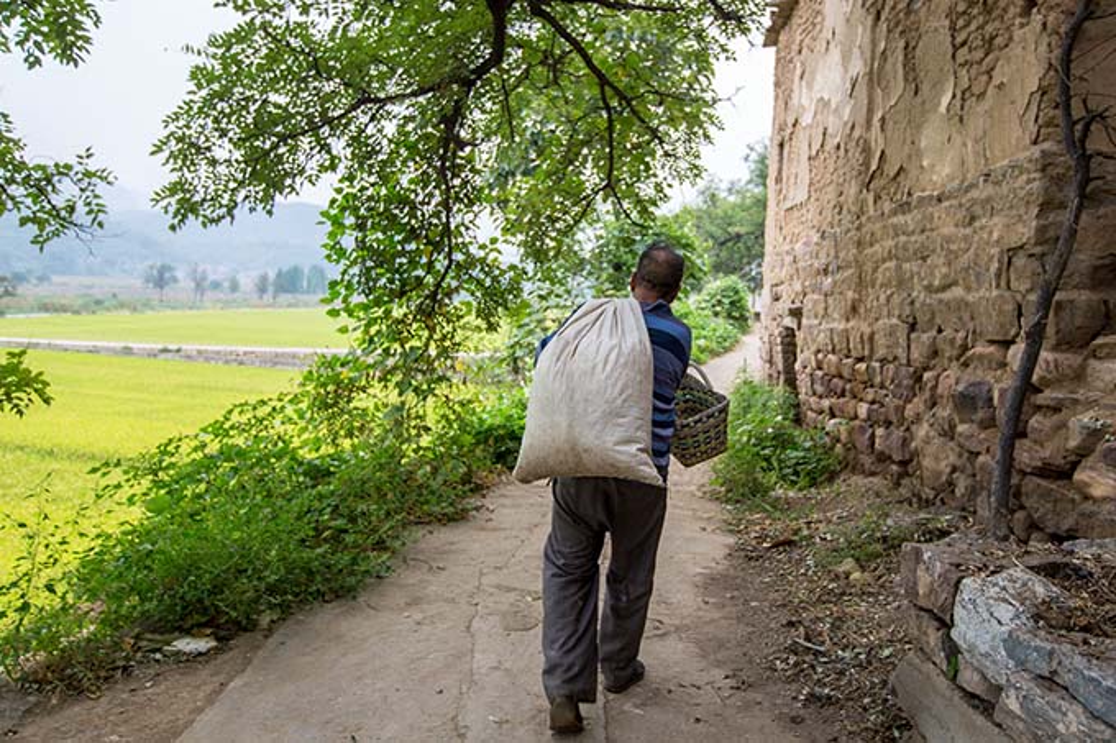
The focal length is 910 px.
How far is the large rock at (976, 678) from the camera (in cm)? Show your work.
Edge pixels: (957, 664), (997, 699)
Actual size ≈ 13.9 cm
Size in pixels = √((997 - 957)² + (699 - 664)²) = 53 px
Depth = focal length · actual size / size in pixels = 910 · 13.9 / 53 = 238.7 cm
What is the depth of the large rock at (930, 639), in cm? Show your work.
Edge pixels: (904, 605), (952, 675)
Actual size ≈ 24.6 cm
Size in pixels = √((952 - 904)² + (675 - 605)²) = 85 px
Depth = focal length · actual size / size in pixels = 910 · 24.6 / 85 = 263.4 cm
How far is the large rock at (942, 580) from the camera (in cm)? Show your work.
Edge pixels: (949, 537), (949, 623)
Actual size ≈ 25.1 cm
Size in pixels = 623 - 537 = 86 px
Depth = focal length · actual size / size in pixels = 910 · 25.1 / 86 = 265.6 cm
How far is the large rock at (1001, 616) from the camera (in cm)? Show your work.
Edge pixels: (1027, 569), (975, 666)
Actual size ≈ 28.0 cm
Size in pixels = √((1027 - 975)² + (666 - 569)²) = 110 px
Depth = focal length · actual size / size in pixels = 910 · 28.0 / 110 = 231.6 cm
